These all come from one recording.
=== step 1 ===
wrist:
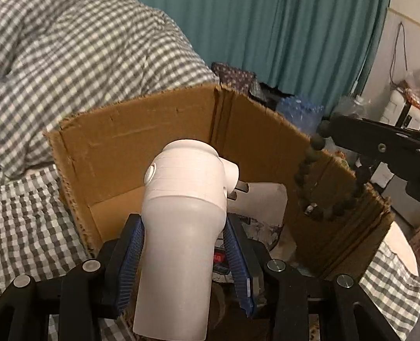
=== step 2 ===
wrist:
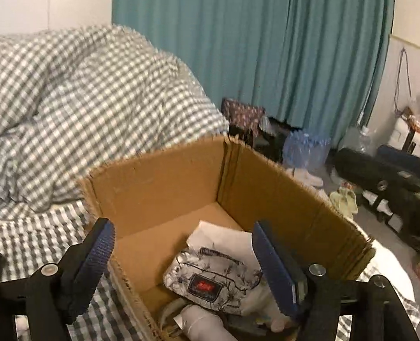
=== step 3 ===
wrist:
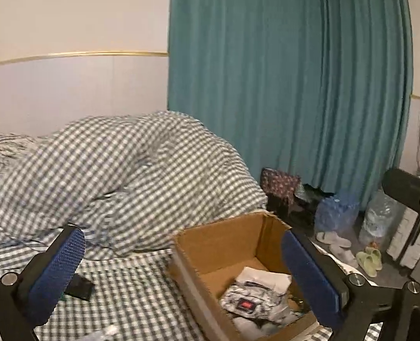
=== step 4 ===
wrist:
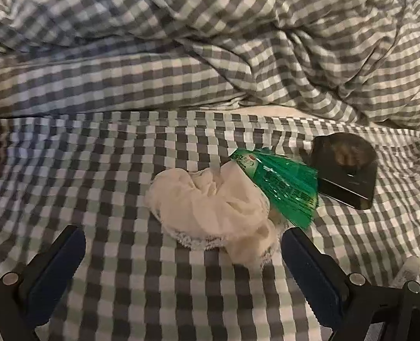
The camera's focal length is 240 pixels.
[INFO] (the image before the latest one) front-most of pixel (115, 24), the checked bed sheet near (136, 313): The checked bed sheet near (136, 313)
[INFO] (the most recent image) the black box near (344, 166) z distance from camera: 7.1 inches
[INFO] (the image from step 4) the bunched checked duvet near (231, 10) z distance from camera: 7.0 inches
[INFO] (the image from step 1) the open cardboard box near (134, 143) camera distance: 11.3 inches
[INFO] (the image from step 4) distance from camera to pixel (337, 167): 7.2 inches
